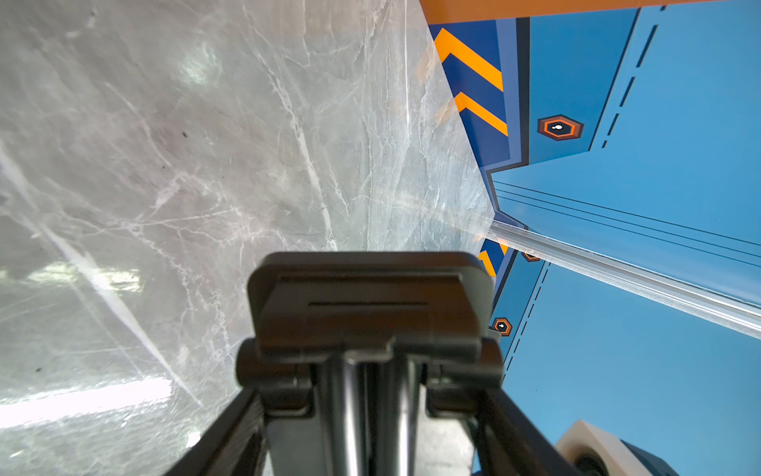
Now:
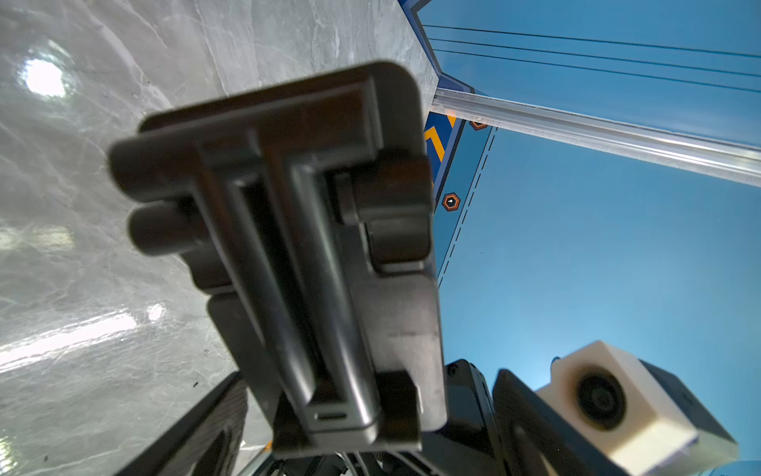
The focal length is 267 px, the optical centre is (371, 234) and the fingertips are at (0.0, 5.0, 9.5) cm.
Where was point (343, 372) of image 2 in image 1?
out of view
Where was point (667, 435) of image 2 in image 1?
out of view
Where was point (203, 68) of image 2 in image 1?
[361, 225]
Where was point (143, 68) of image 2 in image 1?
[333, 229]
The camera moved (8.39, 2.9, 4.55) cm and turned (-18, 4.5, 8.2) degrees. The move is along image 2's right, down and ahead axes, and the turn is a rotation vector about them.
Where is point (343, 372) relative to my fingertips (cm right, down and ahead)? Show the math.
In image 1: out of view, so can't triangulate
Depth by eye: about 6.8 cm
Right of the camera: about -0.7 cm
Down from the camera: about 3.3 cm
Offset = (right, down, depth) - fingertips = (-0.7, 3.3, 6.8) - (0.0, 5.0, 9.5) = (-0.7, -1.7, -2.7) cm
Is that point where the fingertips would close? no
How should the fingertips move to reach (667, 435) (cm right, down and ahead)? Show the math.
In image 1: out of view, so can't triangulate
Depth by eye: about 9.2 cm
Right of the camera: about 10.3 cm
Down from the camera: about 6.5 cm
Offset = (right, down, depth) - fingertips = (10.3, 6.5, 9.2) - (0.0, 5.0, 9.5) = (10.3, 1.5, -0.3) cm
Is that point where the fingertips would close? no
